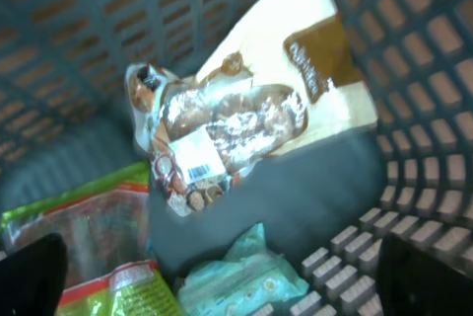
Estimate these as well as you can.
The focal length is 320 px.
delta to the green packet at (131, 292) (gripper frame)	left 7 cm, down 15 cm, forward 10 cm
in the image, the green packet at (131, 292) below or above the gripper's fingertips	below
